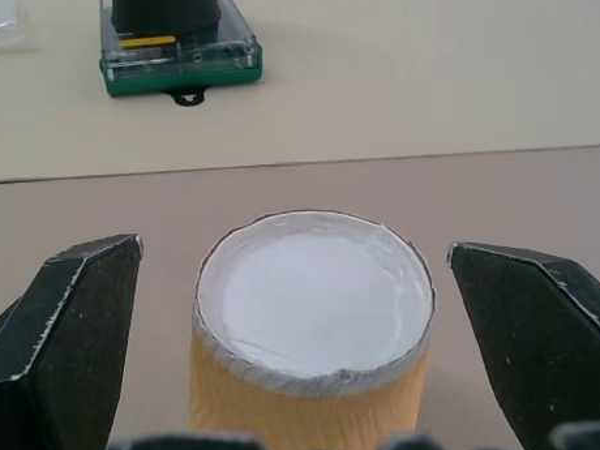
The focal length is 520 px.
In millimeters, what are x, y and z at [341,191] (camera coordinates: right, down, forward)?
(21, -17, 268)

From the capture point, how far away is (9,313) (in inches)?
2.42

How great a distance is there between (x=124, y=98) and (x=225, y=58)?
74mm

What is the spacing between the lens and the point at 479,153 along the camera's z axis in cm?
30.5

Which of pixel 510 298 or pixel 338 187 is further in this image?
pixel 338 187

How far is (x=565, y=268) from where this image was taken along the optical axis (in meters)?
0.078

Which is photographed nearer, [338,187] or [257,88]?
[338,187]

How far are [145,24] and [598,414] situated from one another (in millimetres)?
362

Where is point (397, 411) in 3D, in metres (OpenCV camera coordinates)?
(0.018, 0.036, 0.100)

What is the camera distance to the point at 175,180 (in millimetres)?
269

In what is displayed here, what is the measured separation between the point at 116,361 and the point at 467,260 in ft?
0.228

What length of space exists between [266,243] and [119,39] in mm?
292

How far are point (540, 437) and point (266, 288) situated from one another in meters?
0.056

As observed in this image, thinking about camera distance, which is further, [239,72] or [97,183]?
[239,72]

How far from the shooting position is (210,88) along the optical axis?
0.360 meters

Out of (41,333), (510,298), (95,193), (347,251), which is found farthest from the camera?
(95,193)

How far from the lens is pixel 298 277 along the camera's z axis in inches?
4.44

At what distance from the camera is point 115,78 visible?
33.1cm

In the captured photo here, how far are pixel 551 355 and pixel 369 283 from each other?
0.130ft

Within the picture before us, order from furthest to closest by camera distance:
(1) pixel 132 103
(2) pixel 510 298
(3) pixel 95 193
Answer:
(1) pixel 132 103 → (3) pixel 95 193 → (2) pixel 510 298

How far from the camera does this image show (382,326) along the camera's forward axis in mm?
98

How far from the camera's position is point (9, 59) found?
0.376 m

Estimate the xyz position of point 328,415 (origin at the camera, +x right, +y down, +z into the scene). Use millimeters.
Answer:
(5, 35, 94)
